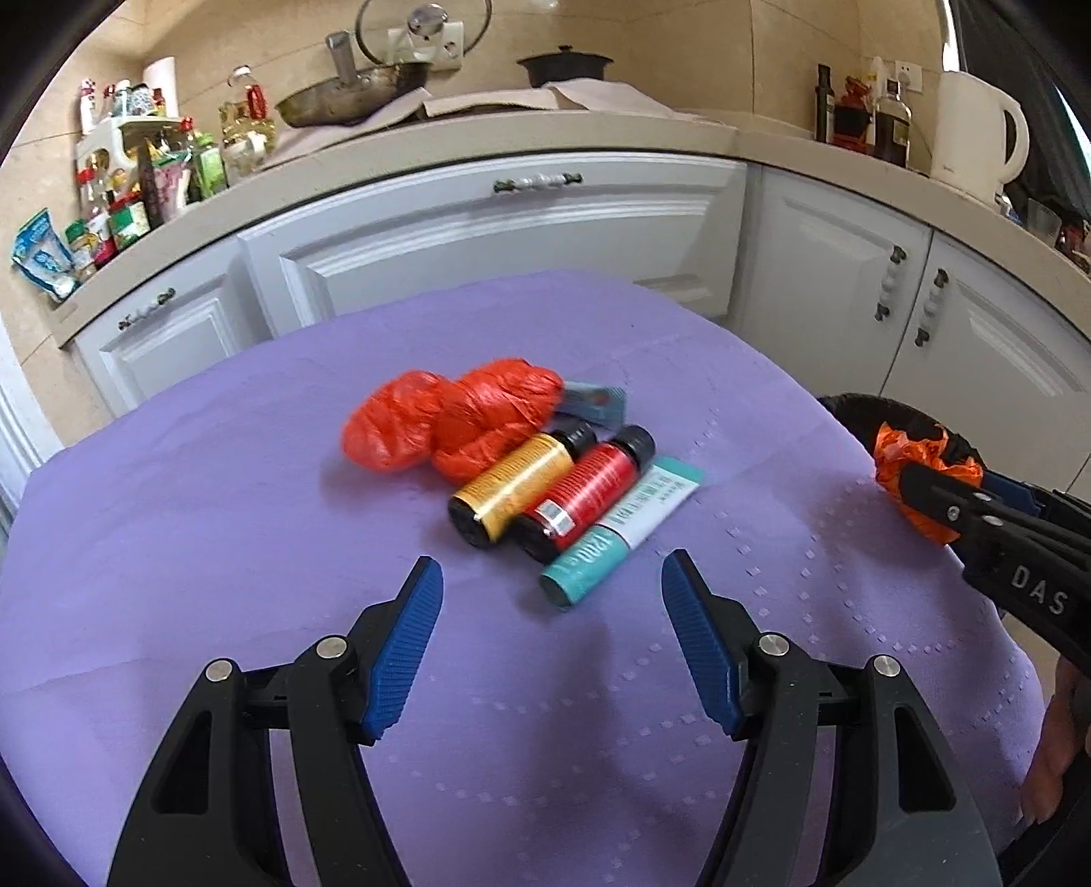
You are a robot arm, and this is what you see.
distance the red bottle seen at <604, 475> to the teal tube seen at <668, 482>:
0.033 meters
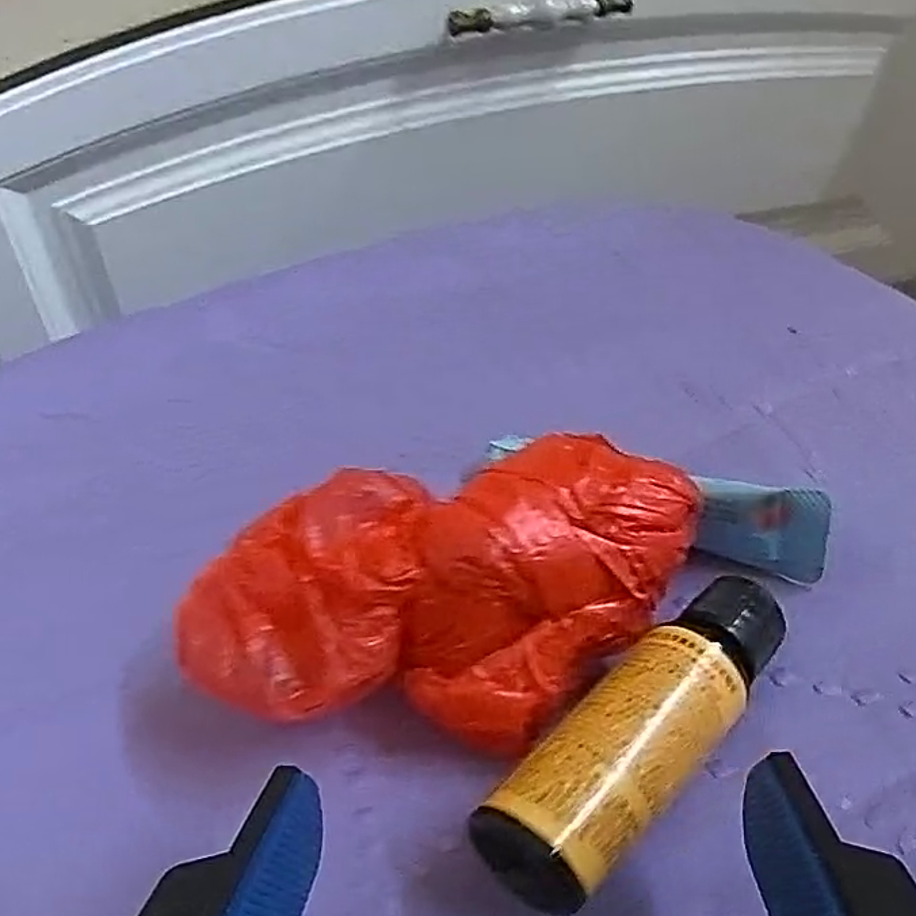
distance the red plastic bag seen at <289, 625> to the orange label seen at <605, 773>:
0.059 meters
